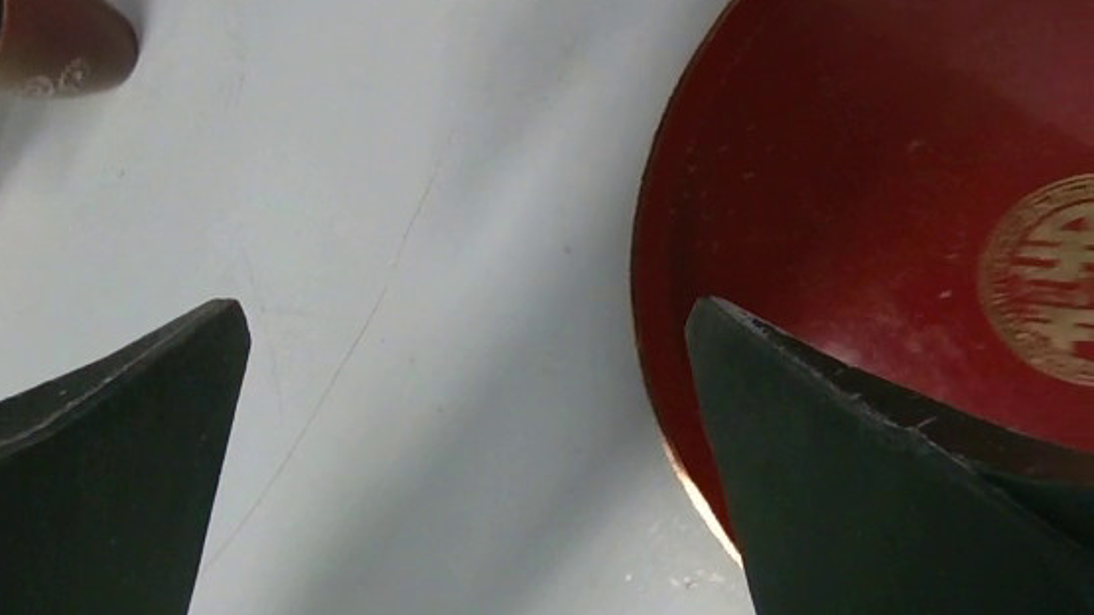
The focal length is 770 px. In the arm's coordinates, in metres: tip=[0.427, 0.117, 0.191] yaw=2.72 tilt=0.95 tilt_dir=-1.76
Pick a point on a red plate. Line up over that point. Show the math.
Red plate: pixel (868, 174)
Spot straight below the gripper: (603, 279)
Error right in the picture ≈ 0.096 m
Error up in the picture ≈ 0.038 m
Picture right, in the arm's axes = (cos(yaw), sin(yaw)) = (cos(2.72), sin(2.72)) = (-0.912, 0.409)
Picture up, in the arm's axes = (-sin(yaw), cos(yaw)) = (-0.409, -0.912)
Move = error right × picture right + error up × picture up = 0.096 × (-0.912, 0.409) + 0.038 × (-0.409, -0.912) = (-0.103, 0.005) m
Goal = tip + move = (0.427, 0.117) + (-0.103, 0.005) = (0.324, 0.122) m
Length of the move = √((-0.103)² + 0.005²) = 0.103 m
Lined up to begin with (within 0.02 m)? 0.103 ≥ 0.02, so no
